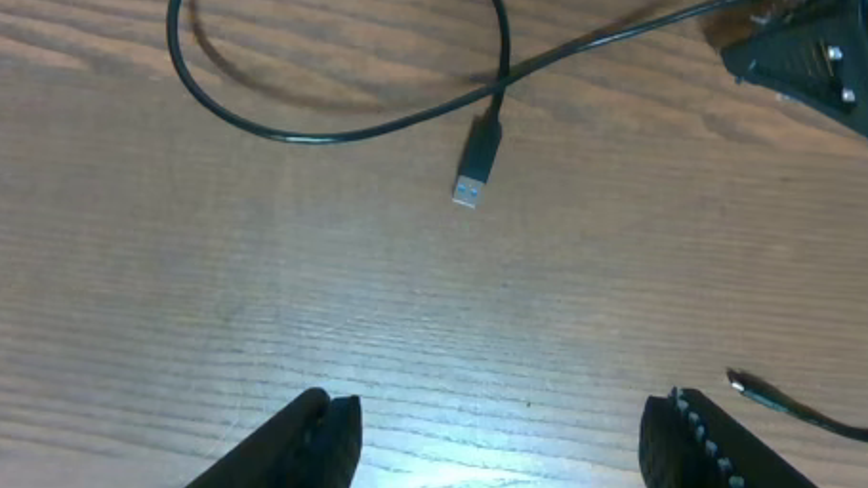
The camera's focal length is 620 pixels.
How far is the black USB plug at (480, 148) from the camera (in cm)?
30.7
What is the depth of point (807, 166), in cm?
32.8
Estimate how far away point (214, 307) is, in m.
0.30
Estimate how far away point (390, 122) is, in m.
0.30
